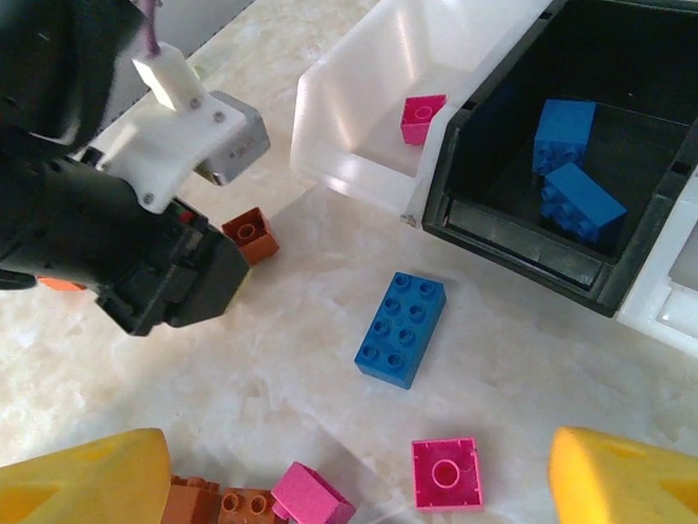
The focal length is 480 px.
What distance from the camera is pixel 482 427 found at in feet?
0.826

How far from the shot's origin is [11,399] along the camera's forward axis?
0.351 meters

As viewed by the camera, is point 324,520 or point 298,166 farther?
point 298,166

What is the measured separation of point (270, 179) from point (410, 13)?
173mm

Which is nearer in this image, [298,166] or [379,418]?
[379,418]

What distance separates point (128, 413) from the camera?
1.042ft

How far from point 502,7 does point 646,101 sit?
0.120 m

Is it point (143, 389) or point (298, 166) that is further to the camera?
point (298, 166)

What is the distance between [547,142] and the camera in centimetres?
30.2

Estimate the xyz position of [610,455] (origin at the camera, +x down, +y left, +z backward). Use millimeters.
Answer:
(31, -42, -75)

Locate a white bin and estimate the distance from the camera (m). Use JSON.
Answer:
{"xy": [357, 110], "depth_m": 0.381}

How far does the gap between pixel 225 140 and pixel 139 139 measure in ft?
0.144

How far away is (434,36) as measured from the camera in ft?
1.313

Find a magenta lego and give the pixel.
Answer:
(424, 117)

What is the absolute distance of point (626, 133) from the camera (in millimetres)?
326

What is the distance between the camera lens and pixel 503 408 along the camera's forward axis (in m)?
0.254

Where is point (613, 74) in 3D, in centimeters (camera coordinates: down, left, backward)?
(-12.8, -18.1, -32.1)

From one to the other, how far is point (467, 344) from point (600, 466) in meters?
0.208

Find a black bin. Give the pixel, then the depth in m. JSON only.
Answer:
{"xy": [514, 255], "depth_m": 0.266}

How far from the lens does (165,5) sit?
584 millimetres
